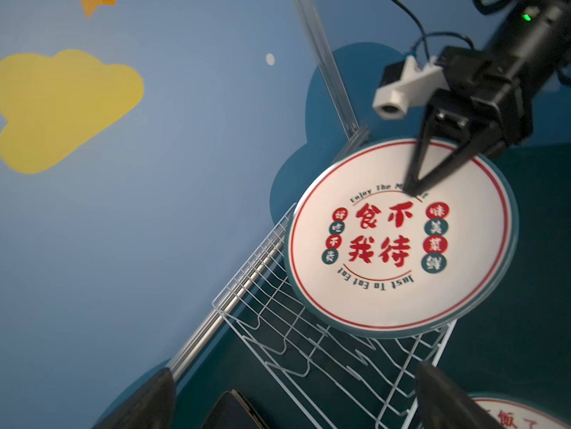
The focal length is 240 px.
larger camera distance the spot at pixel <484, 63> or the spot at pixel <62, 48> ... the spot at pixel <62, 48>
farther target (the spot at pixel <375, 240>, the spot at pixel <321, 96>) ... the spot at pixel <321, 96>
the spot at pixel <76, 290> observed depth ... 44.8 centimeters
the spot at pixel <559, 153> range from camera ... 47.8 centimeters
the spot at pixel <227, 197> z distance from camera ... 60.6 centimeters
